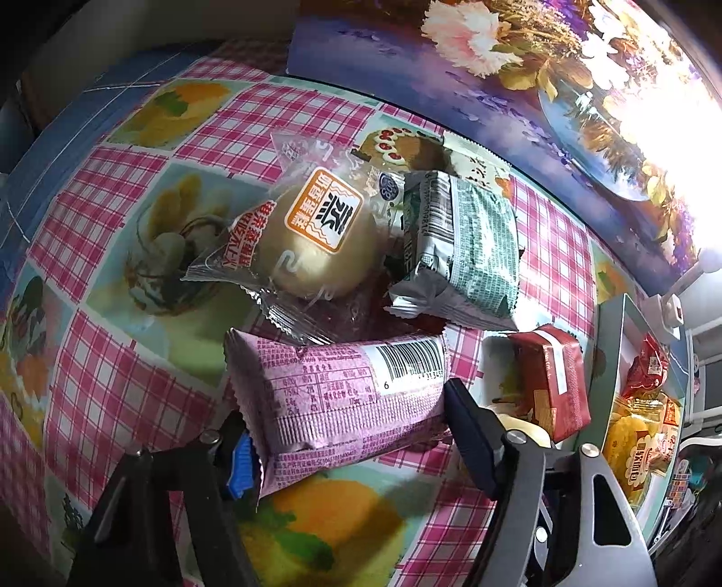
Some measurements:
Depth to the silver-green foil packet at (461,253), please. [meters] 0.105 m
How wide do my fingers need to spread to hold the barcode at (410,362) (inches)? 0.5 in
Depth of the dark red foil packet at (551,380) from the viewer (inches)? 5.1 in
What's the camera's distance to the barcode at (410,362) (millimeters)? 106 mm
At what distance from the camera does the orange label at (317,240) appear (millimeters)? 109 mm
